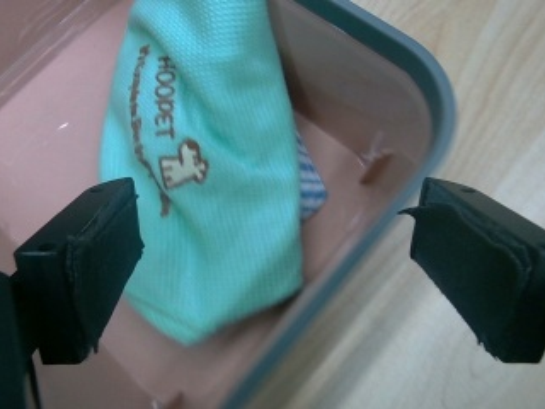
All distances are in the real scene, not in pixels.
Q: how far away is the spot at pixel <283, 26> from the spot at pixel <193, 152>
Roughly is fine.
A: approximately 7cm
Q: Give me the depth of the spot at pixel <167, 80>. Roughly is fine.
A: approximately 18cm
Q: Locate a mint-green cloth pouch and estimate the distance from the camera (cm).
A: <208, 161>, 17cm
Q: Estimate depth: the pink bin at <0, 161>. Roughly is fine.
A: approximately 23cm
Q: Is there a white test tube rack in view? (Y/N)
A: N
